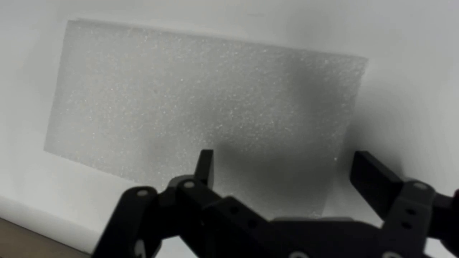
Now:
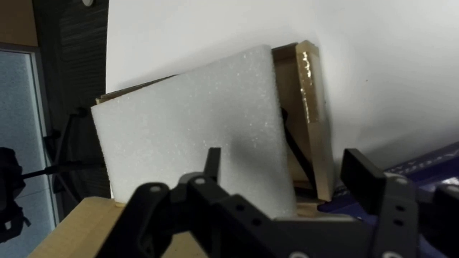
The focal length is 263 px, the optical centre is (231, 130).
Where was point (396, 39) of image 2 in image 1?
out of view
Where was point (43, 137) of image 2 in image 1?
out of view
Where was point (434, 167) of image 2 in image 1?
moved
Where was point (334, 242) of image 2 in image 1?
on the gripper
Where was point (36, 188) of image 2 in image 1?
out of view
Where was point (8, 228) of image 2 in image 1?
out of view
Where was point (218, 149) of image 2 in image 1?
on the gripper
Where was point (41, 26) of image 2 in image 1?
out of view
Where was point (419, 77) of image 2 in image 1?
out of view
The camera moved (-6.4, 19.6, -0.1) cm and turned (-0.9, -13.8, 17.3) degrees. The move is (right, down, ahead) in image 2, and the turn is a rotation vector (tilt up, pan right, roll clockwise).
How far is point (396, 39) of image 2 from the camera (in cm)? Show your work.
Same point in image 1: out of view, so can't triangulate
Depth by eye ≈ 19.8 cm
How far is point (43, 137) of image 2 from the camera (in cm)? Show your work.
Same point in image 1: out of view, so can't triangulate
Depth by eye ≈ 193.1 cm
